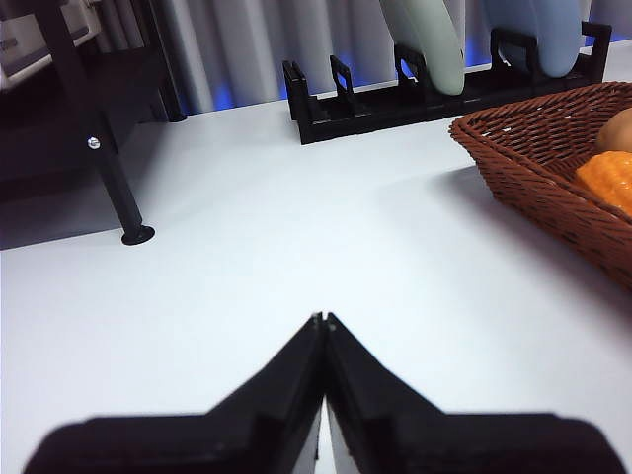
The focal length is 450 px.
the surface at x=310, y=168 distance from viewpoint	20 inches
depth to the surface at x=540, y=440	2 inches
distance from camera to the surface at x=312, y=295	12 inches
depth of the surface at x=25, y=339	12 inches
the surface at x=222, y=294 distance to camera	13 inches
